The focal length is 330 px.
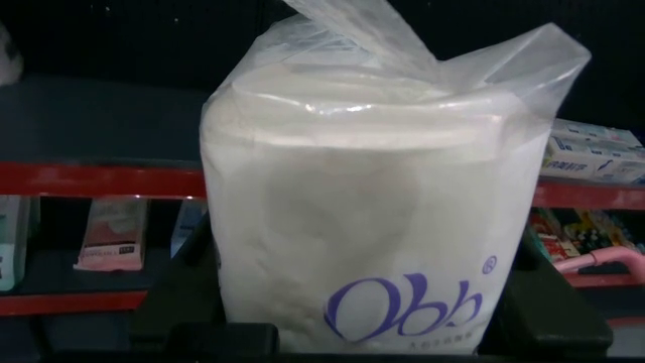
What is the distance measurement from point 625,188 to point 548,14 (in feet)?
1.109

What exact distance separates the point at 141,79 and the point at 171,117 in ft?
0.288

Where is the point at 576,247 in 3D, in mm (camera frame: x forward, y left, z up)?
(976, -770, -195)

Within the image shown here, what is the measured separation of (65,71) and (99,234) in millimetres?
376

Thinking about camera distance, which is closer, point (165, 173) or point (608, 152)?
point (165, 173)

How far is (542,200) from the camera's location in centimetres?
51.0

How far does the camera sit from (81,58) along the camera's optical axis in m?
0.436

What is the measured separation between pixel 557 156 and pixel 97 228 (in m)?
0.844

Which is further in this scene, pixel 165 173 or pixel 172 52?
pixel 172 52

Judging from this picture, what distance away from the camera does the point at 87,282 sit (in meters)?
0.650

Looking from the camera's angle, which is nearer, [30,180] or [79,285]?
[30,180]

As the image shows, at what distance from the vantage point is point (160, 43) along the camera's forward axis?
47.4 cm

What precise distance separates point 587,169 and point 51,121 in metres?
0.736

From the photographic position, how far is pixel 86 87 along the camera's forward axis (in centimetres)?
41.2

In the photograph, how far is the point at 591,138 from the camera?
1.715 ft

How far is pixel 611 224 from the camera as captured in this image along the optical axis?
1052 mm

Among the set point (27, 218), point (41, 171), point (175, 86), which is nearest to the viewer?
point (41, 171)

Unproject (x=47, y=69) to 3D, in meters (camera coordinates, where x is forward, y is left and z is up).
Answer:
(0.418, 0.347, 0.145)

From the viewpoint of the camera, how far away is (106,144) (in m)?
0.369

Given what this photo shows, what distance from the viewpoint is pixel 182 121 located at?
0.410 metres

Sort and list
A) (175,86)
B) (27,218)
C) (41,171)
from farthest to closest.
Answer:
1. (27,218)
2. (175,86)
3. (41,171)

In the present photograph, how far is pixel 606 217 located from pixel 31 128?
1.439 metres

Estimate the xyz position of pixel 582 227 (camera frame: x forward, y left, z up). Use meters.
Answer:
(1.020, -0.821, -0.141)
